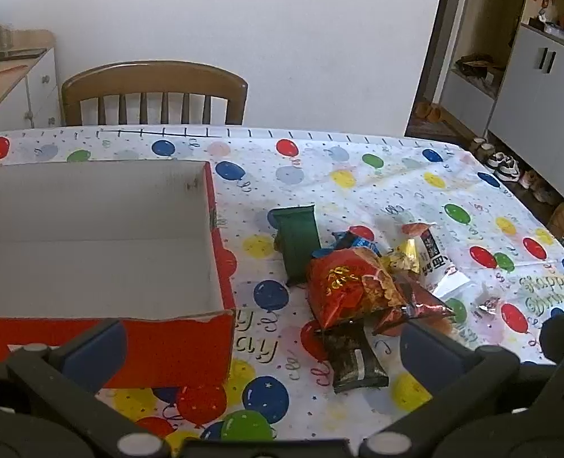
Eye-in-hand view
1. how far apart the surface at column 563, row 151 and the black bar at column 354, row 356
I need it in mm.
2260mm
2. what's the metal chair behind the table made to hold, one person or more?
it looks wooden, not metal; one person
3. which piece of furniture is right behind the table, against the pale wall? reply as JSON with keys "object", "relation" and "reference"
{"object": "chair", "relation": "behind", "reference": "table"}
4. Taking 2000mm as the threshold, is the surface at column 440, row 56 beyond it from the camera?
yes
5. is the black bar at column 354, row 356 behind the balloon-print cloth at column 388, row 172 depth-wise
no
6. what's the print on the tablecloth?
colourful balloons and small confetti-like marks on white
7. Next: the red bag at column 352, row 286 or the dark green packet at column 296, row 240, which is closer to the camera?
the red bag
